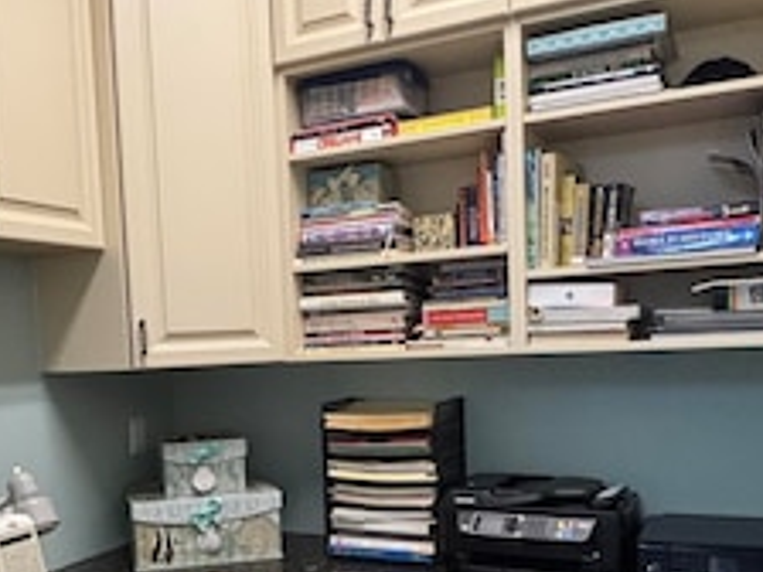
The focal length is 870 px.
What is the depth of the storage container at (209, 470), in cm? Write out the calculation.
Opposite edges: (161, 466), (246, 466)
Actual size: about 22.8 cm
Size in the image = 246 - 161 = 85 px
Depth = focal length * actual size / size in the image = 870 * 22.8 / 85 = 233.4 cm
